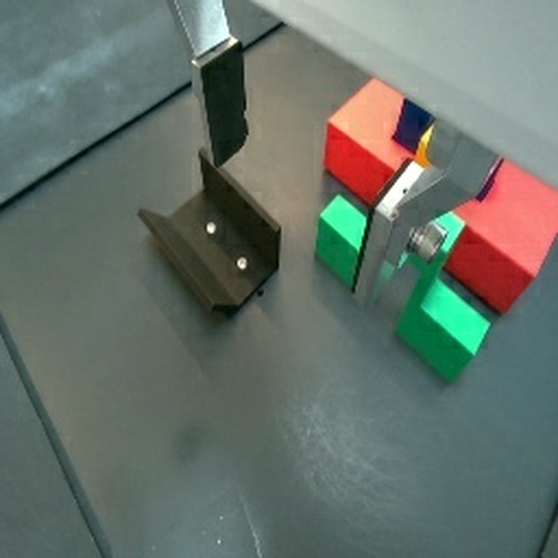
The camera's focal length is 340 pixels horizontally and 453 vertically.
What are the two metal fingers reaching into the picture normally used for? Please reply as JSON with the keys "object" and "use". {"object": "robot gripper fingers", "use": "grasping and holding objects"}
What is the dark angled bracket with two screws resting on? It is attached to a flat, dark grey surface.
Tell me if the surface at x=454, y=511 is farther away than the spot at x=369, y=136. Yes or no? no
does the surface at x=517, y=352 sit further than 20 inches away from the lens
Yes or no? no
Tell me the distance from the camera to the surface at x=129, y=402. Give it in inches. I'd say 11.6 inches.
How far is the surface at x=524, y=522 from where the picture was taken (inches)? 10.1 inches, roughly.
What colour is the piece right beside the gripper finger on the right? The piece beside that finger is green.
